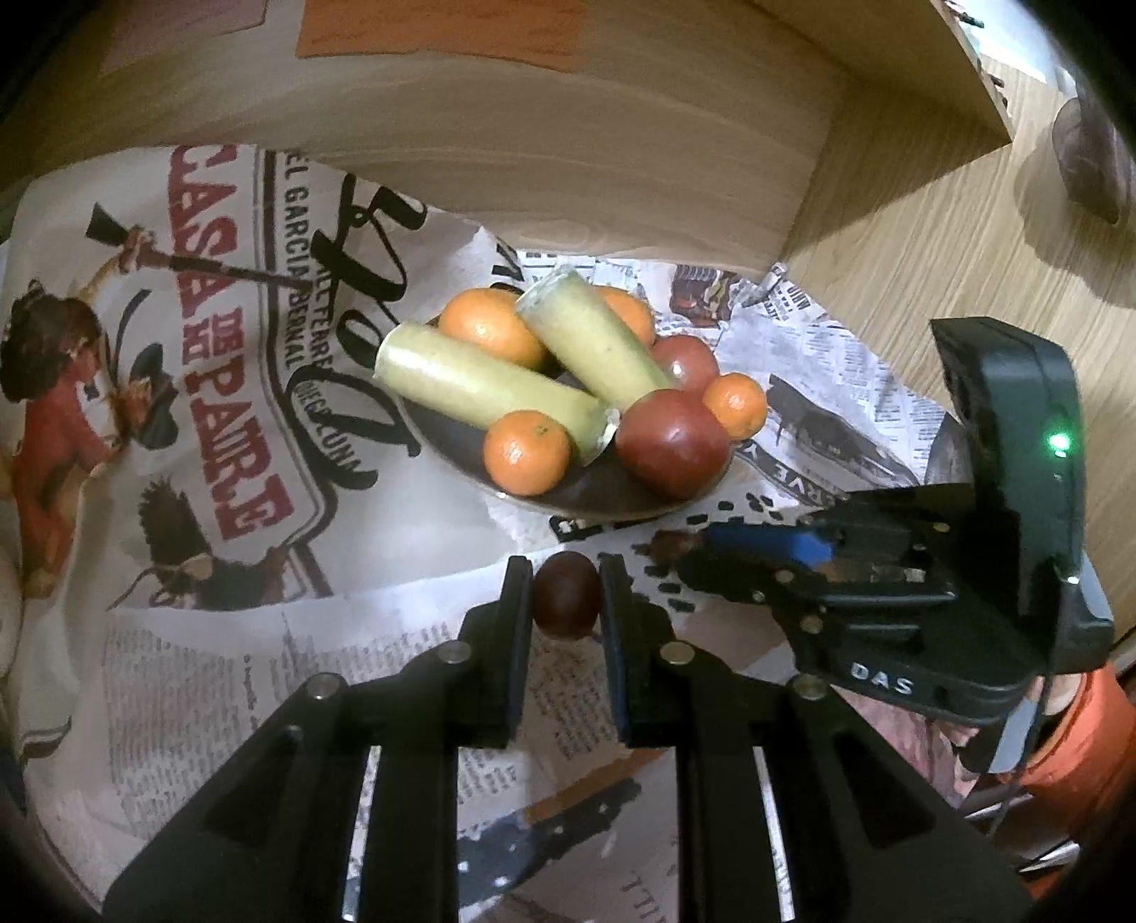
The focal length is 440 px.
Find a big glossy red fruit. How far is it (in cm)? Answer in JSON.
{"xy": [672, 444], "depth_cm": 17.3}
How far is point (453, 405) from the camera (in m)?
0.188
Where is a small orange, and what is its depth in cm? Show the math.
Position in the image: (527, 451)
Edge pixels: (483, 454), (571, 454)
Size in pixels = 571 − 483 = 88 px
True size ≈ 3.5 cm
Distance from the camera = focal length × true size / size in pixels = 440 × 3.5 / 88 = 17.5 cm
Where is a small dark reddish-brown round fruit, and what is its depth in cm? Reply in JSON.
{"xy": [566, 595], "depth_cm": 11.0}
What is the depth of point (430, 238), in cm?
25.3
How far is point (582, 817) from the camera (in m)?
0.104
